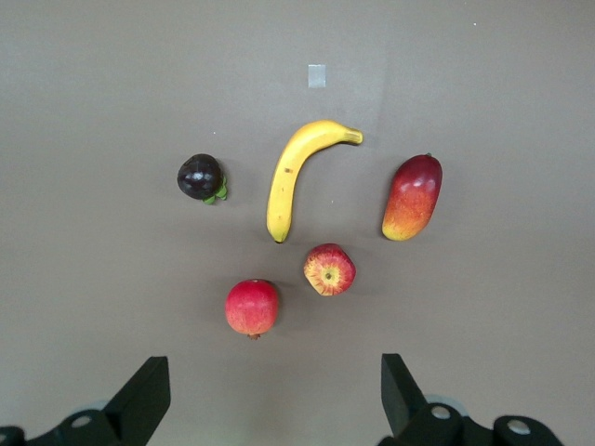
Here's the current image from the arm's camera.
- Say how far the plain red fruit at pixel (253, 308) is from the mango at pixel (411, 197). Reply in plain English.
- Roughly 25.7 cm in a straight line.
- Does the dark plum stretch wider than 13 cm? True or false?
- False.
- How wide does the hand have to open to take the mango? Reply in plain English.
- Just about 6.1 cm.
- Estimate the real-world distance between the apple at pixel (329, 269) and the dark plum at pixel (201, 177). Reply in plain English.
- Around 20.8 cm.
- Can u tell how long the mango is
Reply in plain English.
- Estimated 11.5 cm.
